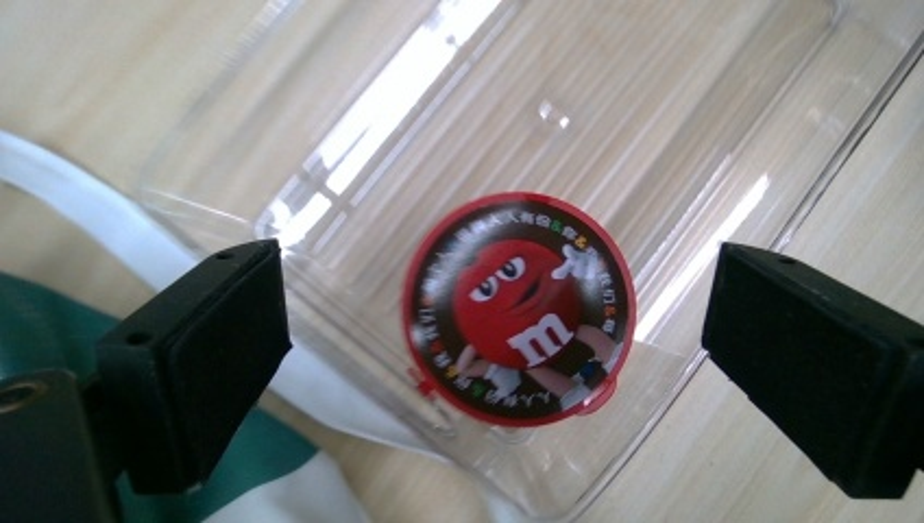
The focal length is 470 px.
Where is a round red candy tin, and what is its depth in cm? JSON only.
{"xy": [521, 295], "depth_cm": 12.7}
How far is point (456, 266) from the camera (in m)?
0.13
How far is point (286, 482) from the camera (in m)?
0.19
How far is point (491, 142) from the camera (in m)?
0.22
